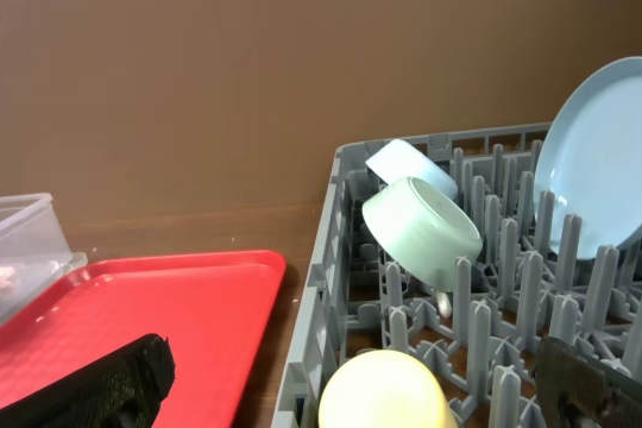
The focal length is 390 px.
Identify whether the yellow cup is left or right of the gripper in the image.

right

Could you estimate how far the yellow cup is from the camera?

~177 millimeters

